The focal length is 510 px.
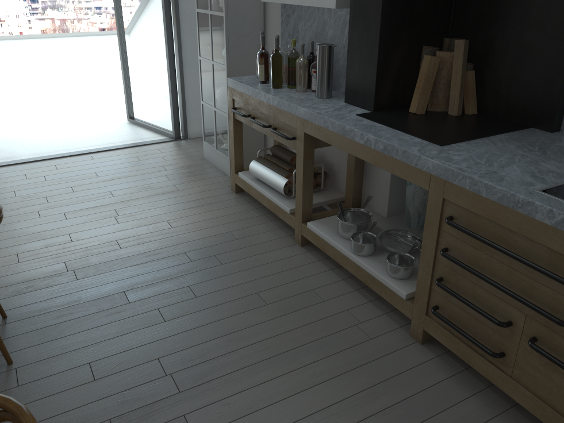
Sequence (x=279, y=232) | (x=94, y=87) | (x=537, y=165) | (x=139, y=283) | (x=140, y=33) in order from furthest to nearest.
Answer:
(x=140, y=33), (x=94, y=87), (x=279, y=232), (x=139, y=283), (x=537, y=165)

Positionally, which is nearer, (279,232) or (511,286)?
(511,286)

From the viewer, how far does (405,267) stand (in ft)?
8.86

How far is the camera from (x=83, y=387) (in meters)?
2.32

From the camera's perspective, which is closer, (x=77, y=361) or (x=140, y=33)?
(x=77, y=361)

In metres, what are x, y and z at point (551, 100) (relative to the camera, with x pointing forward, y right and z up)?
(2.62, 1.39, 0.57)

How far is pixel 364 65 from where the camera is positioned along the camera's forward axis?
9.83 ft

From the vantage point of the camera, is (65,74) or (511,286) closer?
(511,286)

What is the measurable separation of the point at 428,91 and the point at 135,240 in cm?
217

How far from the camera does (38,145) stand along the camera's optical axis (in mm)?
5504

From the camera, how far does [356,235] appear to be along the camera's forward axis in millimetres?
3046

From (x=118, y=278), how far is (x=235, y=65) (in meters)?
2.10

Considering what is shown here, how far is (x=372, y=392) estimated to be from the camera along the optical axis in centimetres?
231

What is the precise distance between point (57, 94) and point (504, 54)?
271 inches

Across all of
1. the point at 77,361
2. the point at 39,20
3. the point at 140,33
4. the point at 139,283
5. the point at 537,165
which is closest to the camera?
the point at 537,165

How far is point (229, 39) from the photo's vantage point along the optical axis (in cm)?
418

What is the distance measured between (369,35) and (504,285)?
5.26ft

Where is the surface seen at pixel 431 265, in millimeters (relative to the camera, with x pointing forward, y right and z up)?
(2407, 704, -255)

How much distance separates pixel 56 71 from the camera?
8361mm

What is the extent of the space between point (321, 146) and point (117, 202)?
1.81 meters

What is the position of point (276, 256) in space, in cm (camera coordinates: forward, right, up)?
(338, -3, -30)

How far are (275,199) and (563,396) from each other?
7.30 feet

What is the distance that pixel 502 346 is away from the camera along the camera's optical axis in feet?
7.05
